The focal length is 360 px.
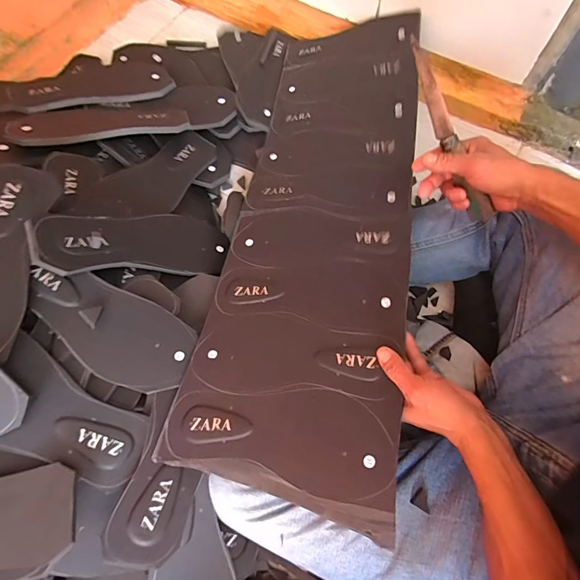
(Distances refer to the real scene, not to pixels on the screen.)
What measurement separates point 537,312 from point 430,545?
0.949 ft

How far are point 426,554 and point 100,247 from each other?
1.640ft

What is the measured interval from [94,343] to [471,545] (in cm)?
45.6

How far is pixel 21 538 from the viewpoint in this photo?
34.4cm

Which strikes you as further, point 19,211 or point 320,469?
point 19,211

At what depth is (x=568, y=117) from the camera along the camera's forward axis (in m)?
0.603

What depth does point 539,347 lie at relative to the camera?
403 mm

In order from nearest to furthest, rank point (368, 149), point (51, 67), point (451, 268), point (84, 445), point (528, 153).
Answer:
1. point (84, 445)
2. point (451, 268)
3. point (368, 149)
4. point (528, 153)
5. point (51, 67)

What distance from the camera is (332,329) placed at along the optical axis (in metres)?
0.420

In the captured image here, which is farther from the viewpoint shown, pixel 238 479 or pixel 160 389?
pixel 160 389

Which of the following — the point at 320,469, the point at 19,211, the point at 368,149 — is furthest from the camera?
the point at 368,149

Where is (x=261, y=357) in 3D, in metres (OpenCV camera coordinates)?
(-0.031, 0.080, 0.430)

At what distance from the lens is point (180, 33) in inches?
31.23

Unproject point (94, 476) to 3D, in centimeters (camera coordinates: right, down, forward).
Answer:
(-20.0, 19.3, 39.2)

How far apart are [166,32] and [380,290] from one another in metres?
0.757

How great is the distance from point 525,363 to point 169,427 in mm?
425

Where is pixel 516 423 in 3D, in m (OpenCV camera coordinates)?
(0.259, 0.151, 0.385)

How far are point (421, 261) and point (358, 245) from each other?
0.101 metres

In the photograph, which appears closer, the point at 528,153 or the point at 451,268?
the point at 451,268

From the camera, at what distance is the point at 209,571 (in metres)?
0.444

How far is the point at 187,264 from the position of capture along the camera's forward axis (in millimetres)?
526

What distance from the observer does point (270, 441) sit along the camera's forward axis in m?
0.380

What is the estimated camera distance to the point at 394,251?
0.454 m
